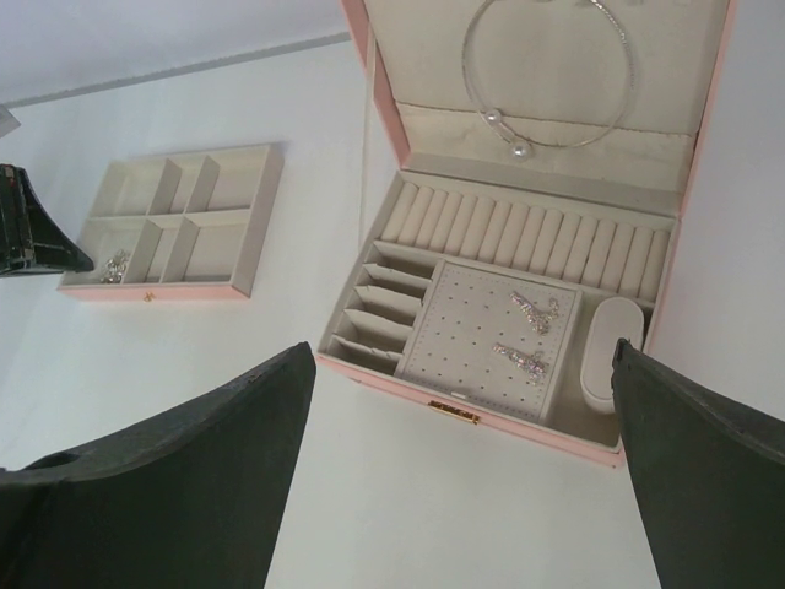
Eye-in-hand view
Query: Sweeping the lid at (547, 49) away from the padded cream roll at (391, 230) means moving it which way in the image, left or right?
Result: right
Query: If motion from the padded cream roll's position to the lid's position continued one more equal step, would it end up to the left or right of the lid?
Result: right
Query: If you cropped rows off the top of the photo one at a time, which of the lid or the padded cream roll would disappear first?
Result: the lid
